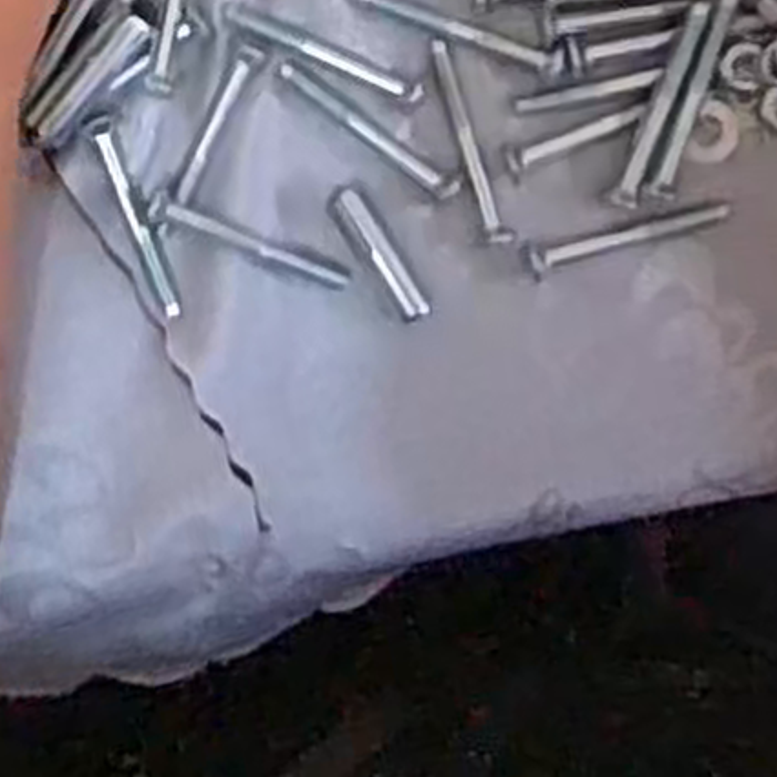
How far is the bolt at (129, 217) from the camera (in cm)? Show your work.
Endpoints: (95, 119), (176, 320)
Physical span ≈ 5.7 cm
Span in pixels = √((176 - 95)² + (320 - 119)²) = 217 px
Focal length ≈ 1430 px
Distance from the camera = focal length · physical span / span in pixels = 1430 · 5.7 / 217 = 37.6 cm
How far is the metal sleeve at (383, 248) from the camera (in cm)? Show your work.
Endpoints: (337, 189), (420, 321)
Physical span ≈ 4.1 cm
Span in pixels = √((420 - 337)² + (321 - 189)²) = 156 px
Distance from the camera = focal length · physical span / span in pixels = 1430 · 4.1 / 156 = 37.6 cm
